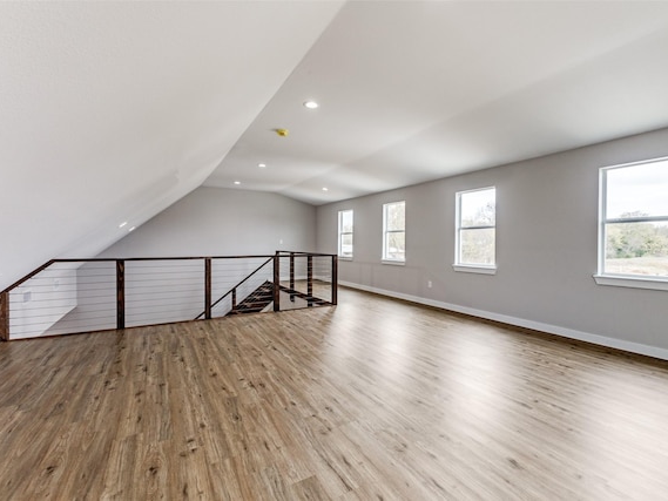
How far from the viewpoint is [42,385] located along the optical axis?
265 centimetres

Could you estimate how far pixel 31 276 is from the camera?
3727 millimetres

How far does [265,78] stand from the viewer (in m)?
2.49

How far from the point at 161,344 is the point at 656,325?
204 inches

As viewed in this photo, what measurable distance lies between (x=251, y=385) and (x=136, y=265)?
663 centimetres

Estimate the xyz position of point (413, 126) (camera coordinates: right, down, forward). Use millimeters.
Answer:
(945, -1459, 3725)

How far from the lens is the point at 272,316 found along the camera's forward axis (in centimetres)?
494

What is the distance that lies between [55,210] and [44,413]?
1.35 metres

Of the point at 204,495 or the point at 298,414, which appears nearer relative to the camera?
the point at 204,495

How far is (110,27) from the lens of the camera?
3.30 ft

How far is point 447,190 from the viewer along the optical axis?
17.8 feet

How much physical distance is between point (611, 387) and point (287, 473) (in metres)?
2.63

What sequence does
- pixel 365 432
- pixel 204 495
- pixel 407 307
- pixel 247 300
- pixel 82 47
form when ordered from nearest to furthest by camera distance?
pixel 82 47 < pixel 204 495 < pixel 365 432 < pixel 407 307 < pixel 247 300

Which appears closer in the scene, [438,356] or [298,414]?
[298,414]

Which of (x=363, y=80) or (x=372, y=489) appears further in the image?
(x=363, y=80)

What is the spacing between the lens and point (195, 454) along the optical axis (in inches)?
70.2

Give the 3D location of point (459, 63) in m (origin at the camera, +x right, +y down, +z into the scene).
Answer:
(0.97, -1.43, 2.42)

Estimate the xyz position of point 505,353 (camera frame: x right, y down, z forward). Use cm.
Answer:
(181, 109, 329)

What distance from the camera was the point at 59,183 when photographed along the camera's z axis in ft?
6.04

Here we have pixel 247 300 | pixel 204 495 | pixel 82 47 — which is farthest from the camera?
pixel 247 300

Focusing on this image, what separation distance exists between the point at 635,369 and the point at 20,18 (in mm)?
4401

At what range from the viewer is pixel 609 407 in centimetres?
220

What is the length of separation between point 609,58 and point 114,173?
3653mm
